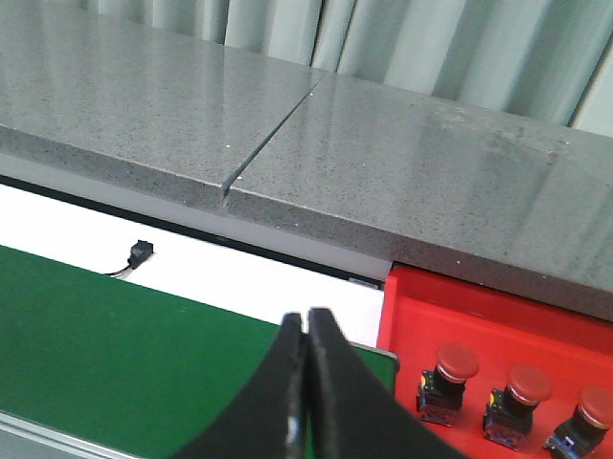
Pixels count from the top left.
Q1. Give me the range from the camera to the spot at (290, 190).
A1. 59.1 centimeters

Q2. Give me the range from the camera to the spot at (102, 333).
A2. 39.1 centimeters

Q3. Give me the range from the camera to the spot at (271, 336).
A3. 41.9 centimeters

Q4. Give me the range from the camera to the spot at (297, 28).
A4. 108.4 centimeters

